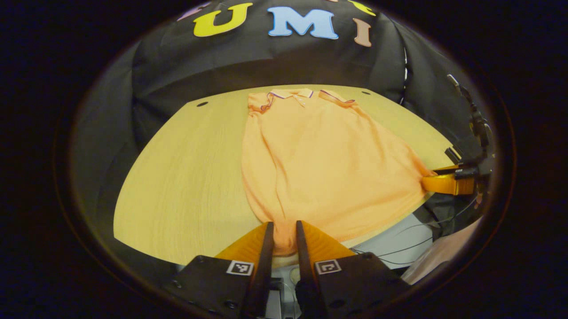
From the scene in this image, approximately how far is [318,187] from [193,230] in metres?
0.18

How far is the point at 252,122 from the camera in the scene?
12.97 inches

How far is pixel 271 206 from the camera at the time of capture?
16.3 cm

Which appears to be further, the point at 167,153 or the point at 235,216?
the point at 167,153

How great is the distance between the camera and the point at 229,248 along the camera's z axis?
3.17 inches

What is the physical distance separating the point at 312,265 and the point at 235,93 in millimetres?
773

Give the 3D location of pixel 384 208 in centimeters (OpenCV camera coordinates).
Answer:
(13.8, 7.2, 15.1)

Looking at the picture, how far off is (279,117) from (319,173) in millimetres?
223

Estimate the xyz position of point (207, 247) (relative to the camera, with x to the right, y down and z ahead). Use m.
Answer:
(-0.091, 0.113, 0.121)

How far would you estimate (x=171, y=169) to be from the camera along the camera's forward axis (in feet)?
0.72

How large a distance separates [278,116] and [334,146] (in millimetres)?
185

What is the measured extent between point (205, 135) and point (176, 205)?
21.9cm

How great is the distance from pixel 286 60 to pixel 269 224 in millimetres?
813

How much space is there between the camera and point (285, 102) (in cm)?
44.0

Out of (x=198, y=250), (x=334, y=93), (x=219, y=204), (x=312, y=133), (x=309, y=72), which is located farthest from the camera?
(x=309, y=72)

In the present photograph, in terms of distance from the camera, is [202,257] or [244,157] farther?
[244,157]

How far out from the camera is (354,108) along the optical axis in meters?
0.39

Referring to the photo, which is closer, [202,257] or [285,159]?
[202,257]

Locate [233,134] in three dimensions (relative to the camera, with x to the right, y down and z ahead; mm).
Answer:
(-119, -76, 309)

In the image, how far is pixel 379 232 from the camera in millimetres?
125

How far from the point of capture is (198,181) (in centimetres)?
20.1

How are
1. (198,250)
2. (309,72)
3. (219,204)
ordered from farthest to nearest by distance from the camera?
(309,72)
(219,204)
(198,250)

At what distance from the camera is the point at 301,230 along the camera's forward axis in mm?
115
